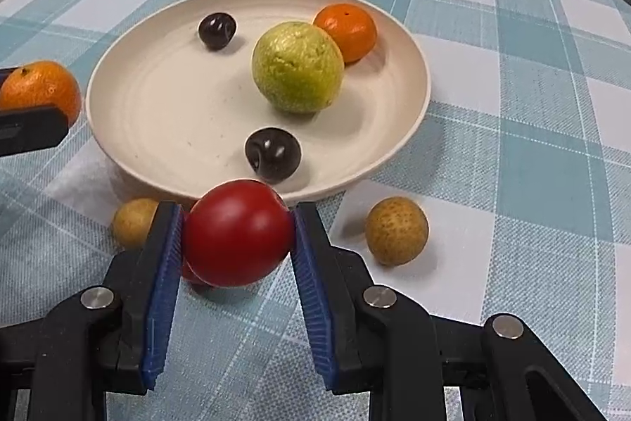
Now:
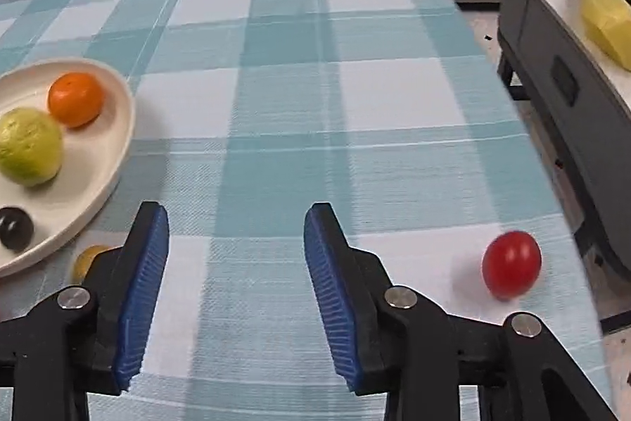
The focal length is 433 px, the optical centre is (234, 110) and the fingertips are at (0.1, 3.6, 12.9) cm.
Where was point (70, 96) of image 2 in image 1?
[344, 27]
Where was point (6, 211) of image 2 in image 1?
[274, 133]
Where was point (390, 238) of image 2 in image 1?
out of view
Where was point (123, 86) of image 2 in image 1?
[406, 34]
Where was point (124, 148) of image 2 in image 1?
[425, 98]
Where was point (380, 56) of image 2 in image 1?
[617, 83]
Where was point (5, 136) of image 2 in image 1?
[288, 47]
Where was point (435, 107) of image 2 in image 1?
out of view
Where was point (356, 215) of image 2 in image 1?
[613, 225]
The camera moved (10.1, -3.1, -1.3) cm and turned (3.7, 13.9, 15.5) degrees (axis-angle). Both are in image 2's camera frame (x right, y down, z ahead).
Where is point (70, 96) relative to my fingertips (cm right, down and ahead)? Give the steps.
Match in image 1: (344, 27)
Lens distortion: too large to triangulate
Depth by eye: about 27.3 cm
Right of the camera: about -10.9 cm
Down from the camera: about -1.0 cm
Offset = (right, down, depth) - fingertips = (-10.9, -1.0, 27.3) - (0.1, 3.6, 12.9) = (-11.0, -4.6, 14.4) cm
Between the fingers? no
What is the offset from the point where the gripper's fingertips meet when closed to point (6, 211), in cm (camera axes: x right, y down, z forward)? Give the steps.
Match in image 1: (274, 133)
Lens distortion: too large to triangulate
Depth by eye: about 21.0 cm
Right of the camera: about -12.6 cm
Down from the camera: about 5.5 cm
Offset = (right, down, depth) - fingertips = (-12.6, 5.5, 21.0) - (0.1, 3.6, 12.9) = (-12.7, 1.9, 8.1) cm
Between the fingers? no
